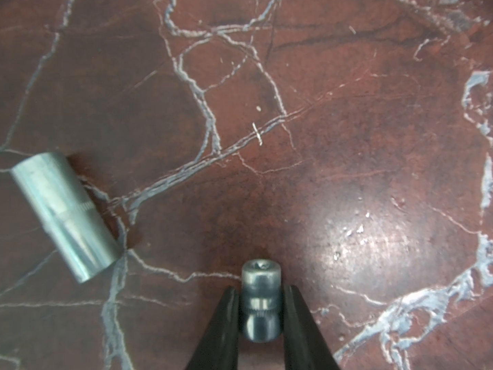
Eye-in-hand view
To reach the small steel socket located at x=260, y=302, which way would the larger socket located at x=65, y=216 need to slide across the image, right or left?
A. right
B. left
A
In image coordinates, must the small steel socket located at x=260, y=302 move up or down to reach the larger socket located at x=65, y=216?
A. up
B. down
A
